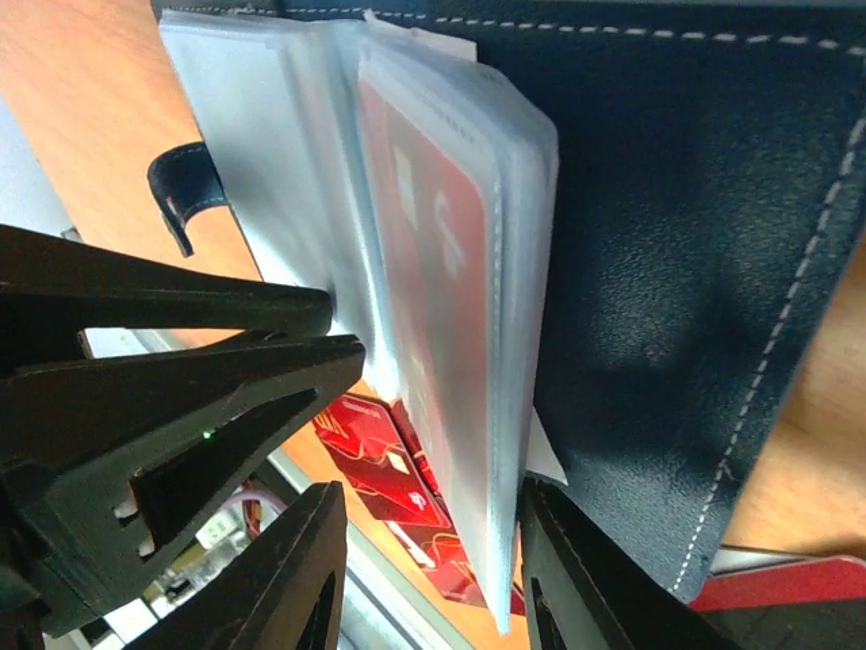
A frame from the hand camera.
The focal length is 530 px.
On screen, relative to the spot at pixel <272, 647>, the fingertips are higher.
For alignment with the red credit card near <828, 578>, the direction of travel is right.
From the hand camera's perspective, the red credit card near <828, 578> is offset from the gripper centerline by 0.1 cm down.
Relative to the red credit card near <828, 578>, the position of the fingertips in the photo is higher.
